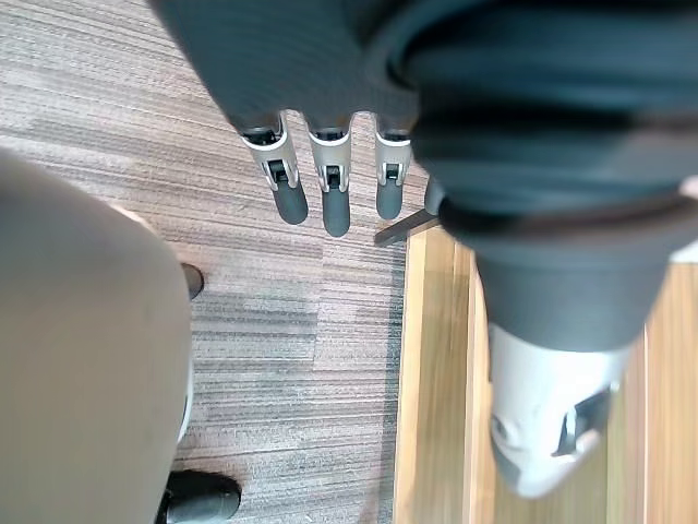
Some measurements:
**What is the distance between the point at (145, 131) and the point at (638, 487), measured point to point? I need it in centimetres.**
68.7

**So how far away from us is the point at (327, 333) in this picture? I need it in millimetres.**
584

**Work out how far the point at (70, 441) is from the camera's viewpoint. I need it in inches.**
4.8

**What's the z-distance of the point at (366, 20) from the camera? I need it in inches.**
2.1

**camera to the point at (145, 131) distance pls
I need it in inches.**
19.8

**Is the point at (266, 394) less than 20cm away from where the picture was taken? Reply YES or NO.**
NO

